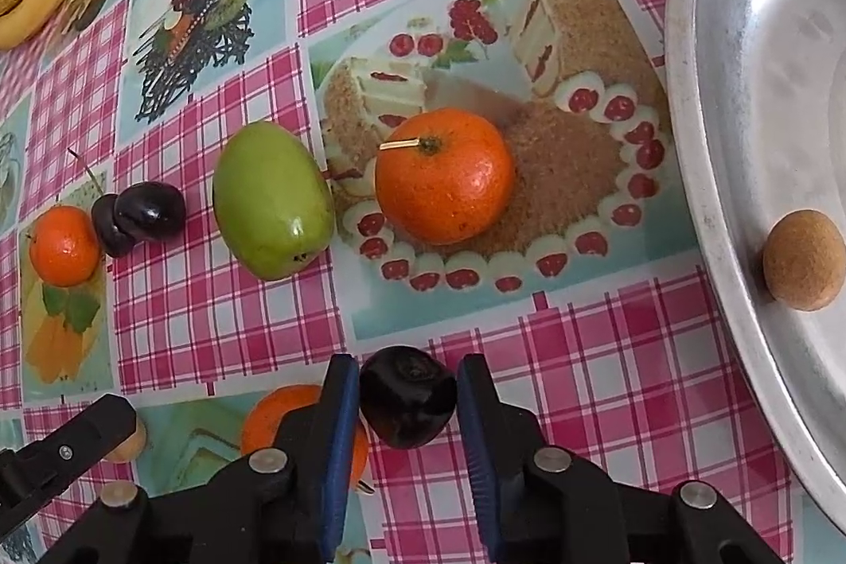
Q1. Against the small orange at (64, 246), is the larger orange at (445, 175) positioned right or left in this shot?
A1. Right.

Q2. Pretend the robot grabs the larger orange at (445, 175) and brings it to the green mango-like fruit at (270, 203). Does the gripper carry it left or right in the frame?
A2. Left.

Q3. Which way does the small orange at (64, 246) need to move relative to the camera to reach the dark plum, farther or closer?
A3. Closer.

Q4. If the round tan fruit at (805, 260) had to go to where the small orange at (64, 246) is, what would the move be in the camera's left/right, up/down and forward/back directions? Measure in centimetres.
A4. 25.1 centimetres to the left, then 0.2 centimetres up, then 10.3 centimetres forward.

Q5. Would the larger orange at (445, 175) be too wide to fit between fingers spread 2 centimetres apart? Answer yes or no.
A5. Yes.

Q6. Horizontal position check: is the green mango-like fruit at (270, 203) right or left of the dark plum in the image?
A6. Left.

